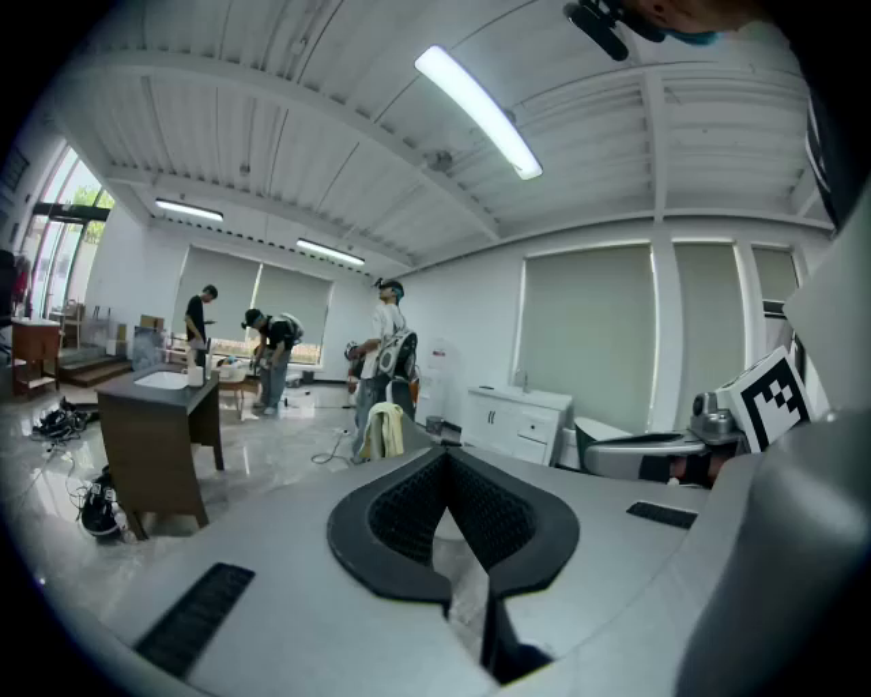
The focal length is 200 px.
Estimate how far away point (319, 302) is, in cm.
419.6
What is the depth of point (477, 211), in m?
2.044
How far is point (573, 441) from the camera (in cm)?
178.3
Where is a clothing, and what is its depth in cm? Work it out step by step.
Pixel: (387, 428)
Opposite edges: (366, 430), (402, 430)
Apparent size = 402 - 366 = 36 px
Real size ≈ 15.7 cm
Depth = focal length · real size / apparent size = 200 · 15.7 / 36 = 87.2 cm
